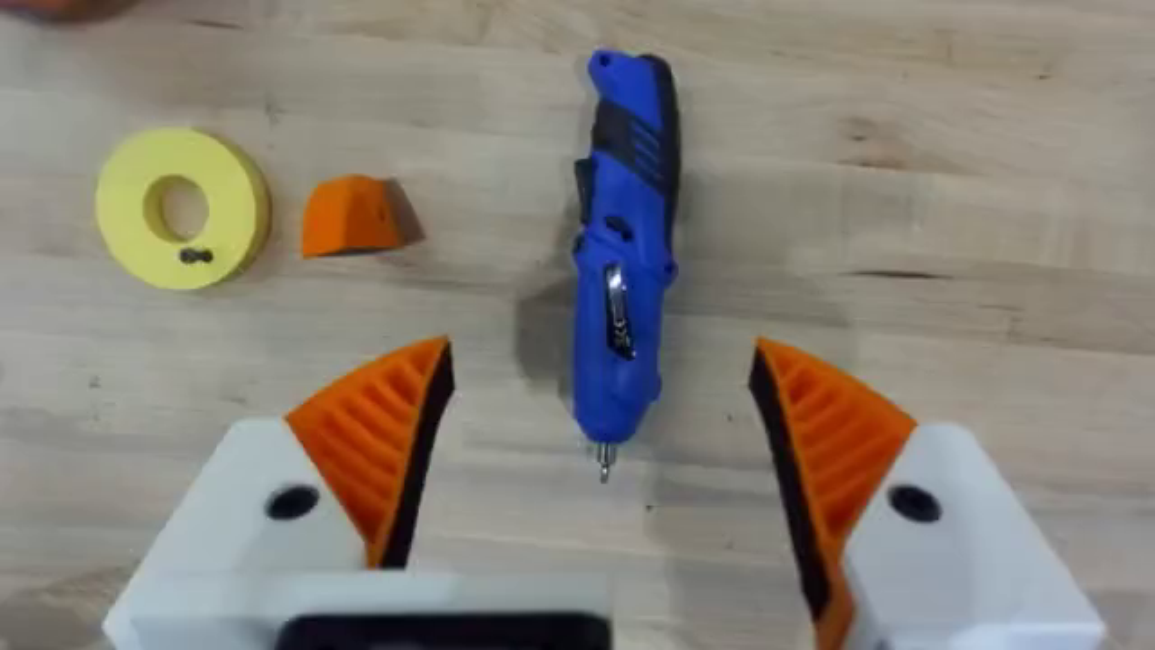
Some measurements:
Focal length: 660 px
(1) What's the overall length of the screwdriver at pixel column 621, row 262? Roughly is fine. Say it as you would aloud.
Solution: twenty centimetres
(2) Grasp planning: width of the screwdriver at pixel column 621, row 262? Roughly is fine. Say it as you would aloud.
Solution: five centimetres
